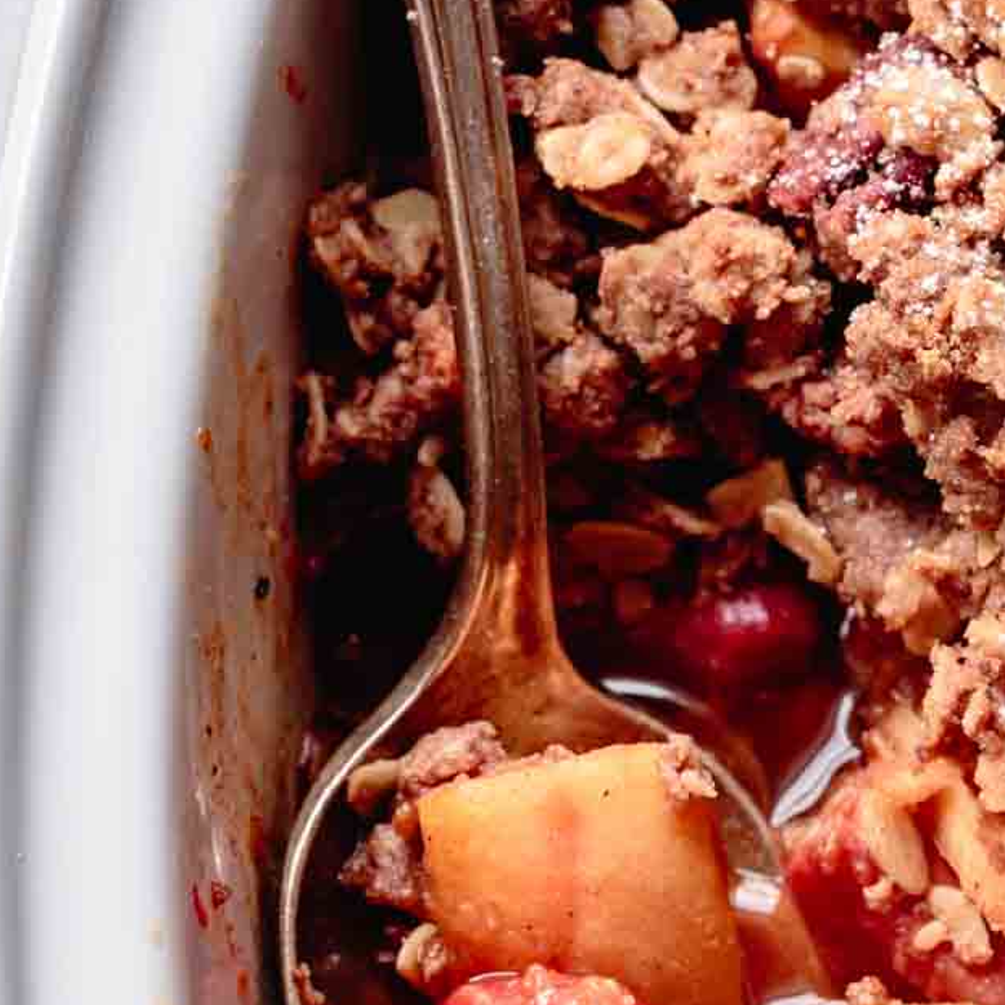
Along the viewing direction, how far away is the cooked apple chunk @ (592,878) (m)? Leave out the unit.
0.404
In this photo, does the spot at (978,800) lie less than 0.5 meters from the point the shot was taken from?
yep
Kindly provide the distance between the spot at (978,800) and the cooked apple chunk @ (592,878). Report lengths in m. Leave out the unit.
0.032
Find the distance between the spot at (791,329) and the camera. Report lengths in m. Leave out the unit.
0.409
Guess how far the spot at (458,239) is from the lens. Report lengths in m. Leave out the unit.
0.402
